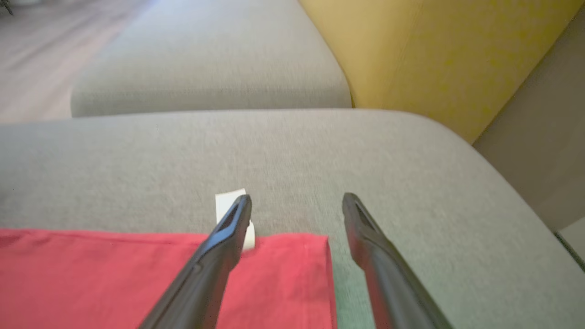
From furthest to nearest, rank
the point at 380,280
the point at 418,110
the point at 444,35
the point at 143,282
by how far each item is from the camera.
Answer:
the point at 418,110, the point at 444,35, the point at 143,282, the point at 380,280

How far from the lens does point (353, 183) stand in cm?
21.7

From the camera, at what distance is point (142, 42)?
0.461 meters

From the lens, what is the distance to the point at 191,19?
0.553 m

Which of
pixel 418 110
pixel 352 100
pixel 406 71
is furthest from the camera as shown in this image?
pixel 352 100

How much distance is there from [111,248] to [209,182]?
0.278 ft

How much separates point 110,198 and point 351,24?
0.564m

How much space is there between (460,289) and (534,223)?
0.141 metres

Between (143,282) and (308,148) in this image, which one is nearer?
(143,282)

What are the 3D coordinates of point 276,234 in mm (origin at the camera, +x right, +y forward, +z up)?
(-12, 171, -39)

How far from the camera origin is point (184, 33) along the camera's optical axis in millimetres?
493

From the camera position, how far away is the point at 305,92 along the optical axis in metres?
0.434

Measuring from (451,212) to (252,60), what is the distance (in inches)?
16.59

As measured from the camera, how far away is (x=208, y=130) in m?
0.263

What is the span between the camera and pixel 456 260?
0.574 ft

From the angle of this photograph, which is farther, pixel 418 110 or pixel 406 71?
pixel 418 110

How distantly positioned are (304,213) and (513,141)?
547 millimetres

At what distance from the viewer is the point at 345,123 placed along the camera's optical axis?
299 millimetres

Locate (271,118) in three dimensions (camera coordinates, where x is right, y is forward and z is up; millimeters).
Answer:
(-28, 297, 86)

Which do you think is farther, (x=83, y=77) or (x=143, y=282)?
(x=83, y=77)

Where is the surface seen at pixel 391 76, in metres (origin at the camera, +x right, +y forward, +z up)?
(0.179, 0.403, 0.193)

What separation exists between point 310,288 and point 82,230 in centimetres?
16.8

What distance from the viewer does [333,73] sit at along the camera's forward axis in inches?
18.43
